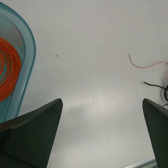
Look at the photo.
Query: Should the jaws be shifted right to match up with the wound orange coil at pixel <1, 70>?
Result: No
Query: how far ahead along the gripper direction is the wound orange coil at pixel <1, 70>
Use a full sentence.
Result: Measured along the approach axis, the fingertips are short of the wound orange coil at pixel <1, 70> by 0.103 m.
